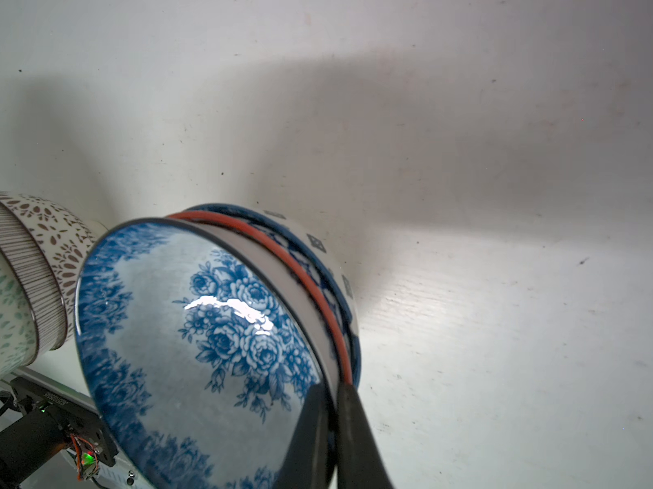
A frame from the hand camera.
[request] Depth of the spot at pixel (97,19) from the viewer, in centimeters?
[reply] Approximately 17.2 cm.
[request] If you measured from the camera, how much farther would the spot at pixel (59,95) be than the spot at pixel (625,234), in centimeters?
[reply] Just about 8.9 cm.
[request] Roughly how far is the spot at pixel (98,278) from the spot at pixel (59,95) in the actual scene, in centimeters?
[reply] approx 18.4 cm
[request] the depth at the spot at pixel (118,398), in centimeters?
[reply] The spot at pixel (118,398) sits about 12.2 cm away.
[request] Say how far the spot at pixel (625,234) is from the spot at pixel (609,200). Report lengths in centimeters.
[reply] It's about 1.5 cm.
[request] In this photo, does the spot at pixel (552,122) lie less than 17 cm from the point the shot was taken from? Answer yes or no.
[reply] yes
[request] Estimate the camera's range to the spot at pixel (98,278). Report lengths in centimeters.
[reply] Maybe 10.9 cm.
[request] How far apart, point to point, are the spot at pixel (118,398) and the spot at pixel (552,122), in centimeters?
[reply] Somewhere around 21.5 cm.
